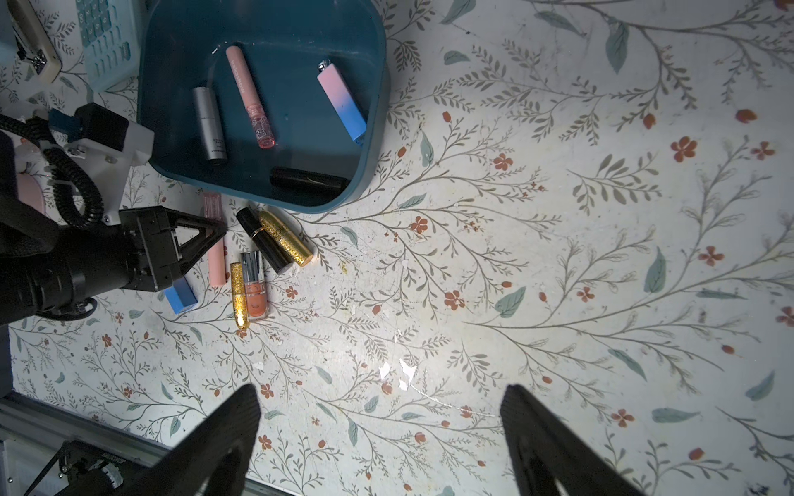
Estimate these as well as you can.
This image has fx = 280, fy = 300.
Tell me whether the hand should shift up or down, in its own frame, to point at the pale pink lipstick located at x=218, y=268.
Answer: down
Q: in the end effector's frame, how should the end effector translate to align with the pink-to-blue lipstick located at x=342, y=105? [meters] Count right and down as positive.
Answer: -0.042, -0.079
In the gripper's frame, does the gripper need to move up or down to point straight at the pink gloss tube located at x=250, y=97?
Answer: up
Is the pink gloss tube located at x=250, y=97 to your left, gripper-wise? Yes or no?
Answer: yes
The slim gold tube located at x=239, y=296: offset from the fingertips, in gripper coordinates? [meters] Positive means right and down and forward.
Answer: -0.168, 0.105, 0.195
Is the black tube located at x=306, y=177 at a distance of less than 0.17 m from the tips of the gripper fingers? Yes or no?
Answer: no
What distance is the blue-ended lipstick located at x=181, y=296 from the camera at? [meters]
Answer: 0.343
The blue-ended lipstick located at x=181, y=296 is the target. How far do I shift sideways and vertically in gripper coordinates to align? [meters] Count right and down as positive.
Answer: -0.252, 0.120
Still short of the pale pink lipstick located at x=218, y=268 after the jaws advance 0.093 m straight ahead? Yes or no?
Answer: yes
